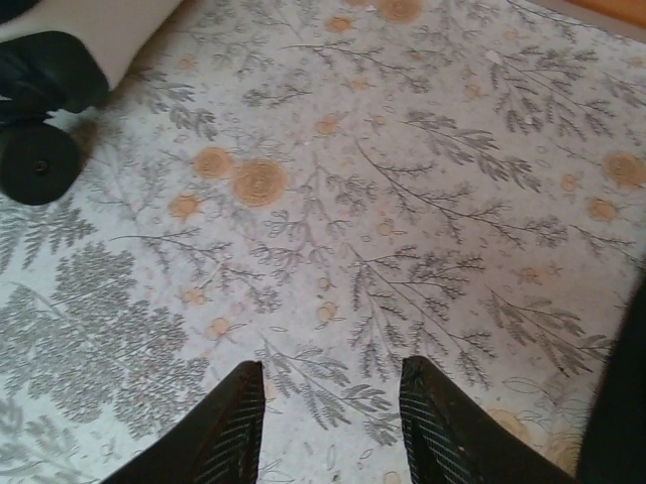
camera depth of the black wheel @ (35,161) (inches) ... 10
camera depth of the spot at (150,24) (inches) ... 12
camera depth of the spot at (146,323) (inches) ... 10
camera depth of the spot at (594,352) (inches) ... 9
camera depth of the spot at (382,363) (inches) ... 9
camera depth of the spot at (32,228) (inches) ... 11
